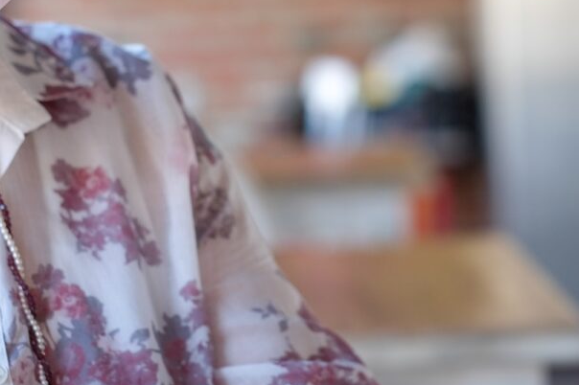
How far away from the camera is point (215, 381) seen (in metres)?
1.11

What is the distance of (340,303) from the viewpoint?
2.02 meters

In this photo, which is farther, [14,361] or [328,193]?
[328,193]

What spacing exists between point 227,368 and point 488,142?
4055mm

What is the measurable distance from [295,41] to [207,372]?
430cm

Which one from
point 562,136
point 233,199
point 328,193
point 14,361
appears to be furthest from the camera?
point 562,136

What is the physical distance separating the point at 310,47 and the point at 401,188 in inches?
68.2

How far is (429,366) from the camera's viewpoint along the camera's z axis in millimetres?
1807

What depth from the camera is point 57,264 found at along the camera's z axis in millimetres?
1057

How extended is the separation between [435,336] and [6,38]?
0.82m

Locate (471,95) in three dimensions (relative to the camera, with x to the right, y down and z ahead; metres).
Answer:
(0.67, -0.36, 5.21)

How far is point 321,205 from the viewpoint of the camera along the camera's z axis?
12.1 feet

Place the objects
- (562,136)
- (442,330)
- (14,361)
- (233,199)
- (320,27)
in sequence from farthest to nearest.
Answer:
(320,27) > (562,136) > (442,330) > (233,199) > (14,361)

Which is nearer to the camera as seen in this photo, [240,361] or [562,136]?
[240,361]

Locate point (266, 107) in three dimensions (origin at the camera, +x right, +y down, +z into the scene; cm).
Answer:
(-8, -32, 535)

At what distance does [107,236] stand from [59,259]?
4 cm

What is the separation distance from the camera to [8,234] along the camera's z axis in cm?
104

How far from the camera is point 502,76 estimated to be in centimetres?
448

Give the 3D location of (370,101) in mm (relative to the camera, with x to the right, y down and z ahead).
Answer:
(289, -326, 5044)

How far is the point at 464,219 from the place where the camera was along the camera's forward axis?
17.7 ft

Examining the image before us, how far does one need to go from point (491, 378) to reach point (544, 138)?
249 cm

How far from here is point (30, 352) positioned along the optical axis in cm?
101

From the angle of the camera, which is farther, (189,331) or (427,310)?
(427,310)
